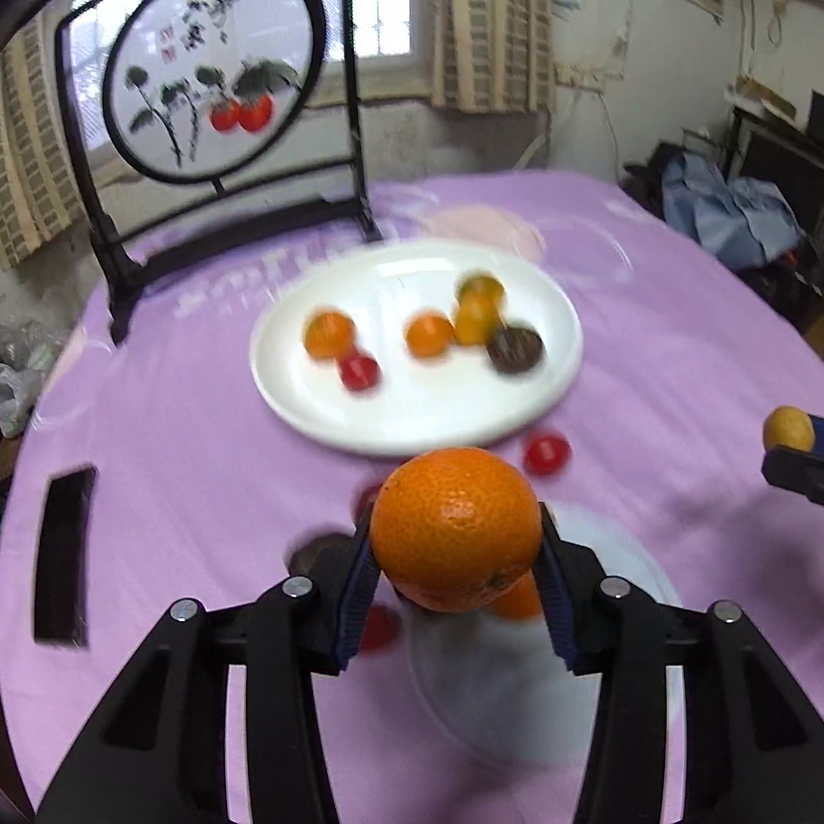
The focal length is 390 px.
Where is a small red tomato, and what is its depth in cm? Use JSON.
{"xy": [546, 453], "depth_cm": 22.7}
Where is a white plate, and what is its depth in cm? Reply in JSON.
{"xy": [451, 399], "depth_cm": 27.2}
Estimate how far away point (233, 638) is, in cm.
6.4
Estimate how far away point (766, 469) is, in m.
0.119
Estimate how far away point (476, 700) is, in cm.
15.8
